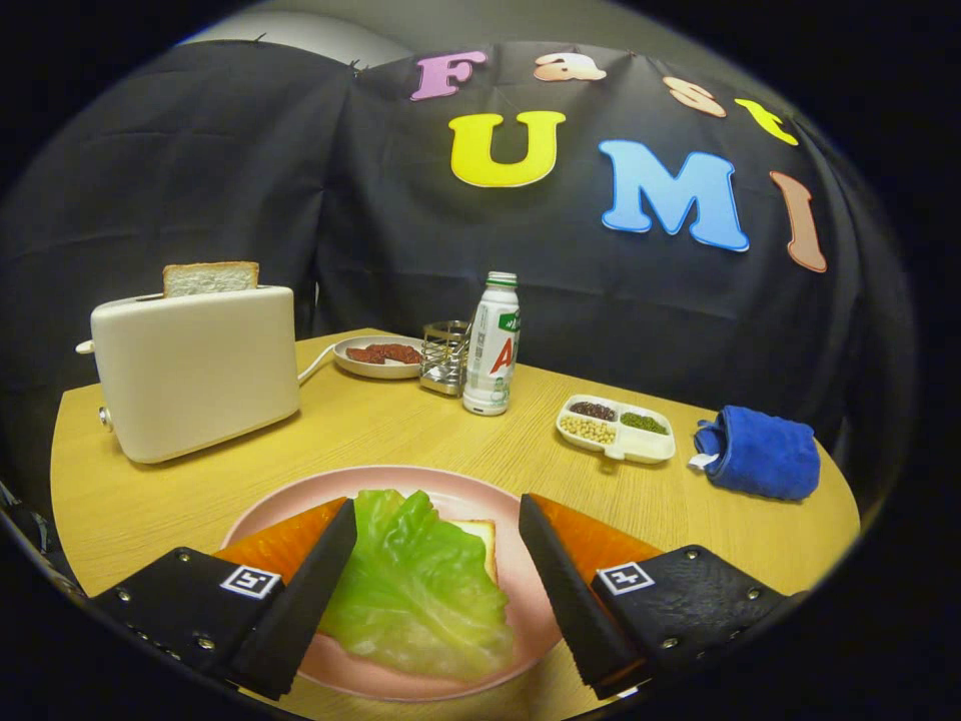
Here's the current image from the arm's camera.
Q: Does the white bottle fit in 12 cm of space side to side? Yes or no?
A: yes
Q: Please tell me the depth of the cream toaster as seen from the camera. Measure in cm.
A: ~24.4 cm
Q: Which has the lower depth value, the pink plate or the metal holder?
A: the pink plate
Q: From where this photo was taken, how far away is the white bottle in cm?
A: ~39.7 cm
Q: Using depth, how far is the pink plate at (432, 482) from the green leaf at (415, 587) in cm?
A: ~11.9 cm
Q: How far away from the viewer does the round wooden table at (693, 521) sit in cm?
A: ~20.3 cm
